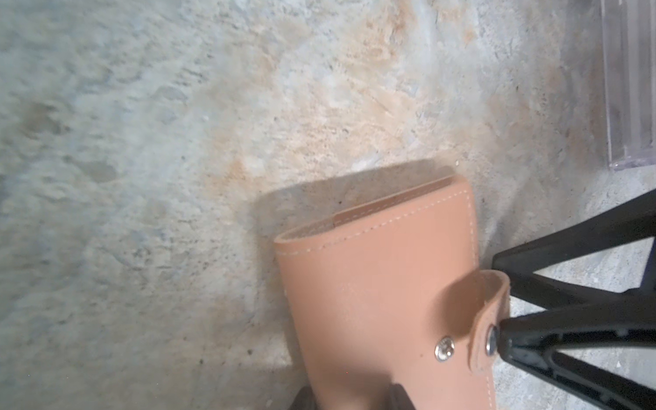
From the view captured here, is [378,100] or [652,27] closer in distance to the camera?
[378,100]

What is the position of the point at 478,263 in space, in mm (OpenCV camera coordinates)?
(58, 21, 107)

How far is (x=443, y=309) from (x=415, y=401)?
0.031 meters

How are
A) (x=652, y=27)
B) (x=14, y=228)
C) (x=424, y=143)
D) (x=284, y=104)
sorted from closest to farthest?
(x=14, y=228), (x=284, y=104), (x=424, y=143), (x=652, y=27)

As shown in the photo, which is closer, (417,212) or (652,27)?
(417,212)

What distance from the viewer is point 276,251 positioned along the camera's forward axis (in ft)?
0.267

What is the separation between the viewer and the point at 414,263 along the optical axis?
0.089 m

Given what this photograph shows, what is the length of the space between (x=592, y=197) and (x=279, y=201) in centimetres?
18.8

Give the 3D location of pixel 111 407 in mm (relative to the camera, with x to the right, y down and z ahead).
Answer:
(-50, 44, 69)

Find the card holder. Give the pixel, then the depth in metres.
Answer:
[376, 280], 0.083 metres

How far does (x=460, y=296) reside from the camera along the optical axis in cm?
10.1

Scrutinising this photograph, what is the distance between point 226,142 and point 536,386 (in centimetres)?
18.8

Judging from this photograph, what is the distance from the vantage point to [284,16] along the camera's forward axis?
85 millimetres

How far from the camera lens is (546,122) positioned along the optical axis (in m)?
0.139

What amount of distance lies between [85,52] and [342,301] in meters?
0.078

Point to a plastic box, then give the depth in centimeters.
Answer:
[644,67], 16.3 centimeters

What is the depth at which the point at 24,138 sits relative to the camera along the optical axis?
6.4cm

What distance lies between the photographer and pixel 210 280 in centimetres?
7.8

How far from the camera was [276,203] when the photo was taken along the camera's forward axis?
0.085m
